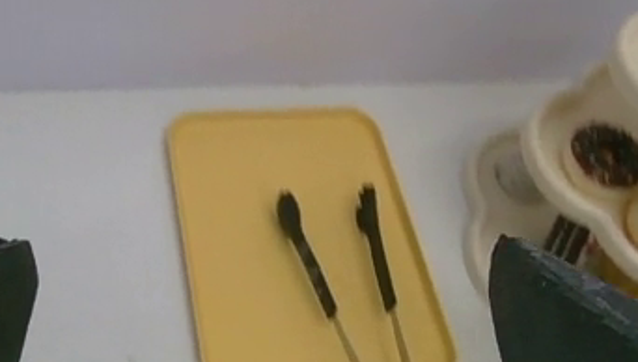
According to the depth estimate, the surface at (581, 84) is 71.1 cm from the camera.
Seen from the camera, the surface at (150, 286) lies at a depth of 69.7 cm.
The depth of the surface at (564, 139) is 70.2 cm.
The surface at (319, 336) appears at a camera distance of 70.0 cm.
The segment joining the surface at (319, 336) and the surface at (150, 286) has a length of 15.2 cm.
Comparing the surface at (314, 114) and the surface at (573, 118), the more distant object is the surface at (314, 114).
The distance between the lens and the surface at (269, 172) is 79.4 cm.
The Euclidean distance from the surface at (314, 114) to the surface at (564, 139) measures 26.2 cm.
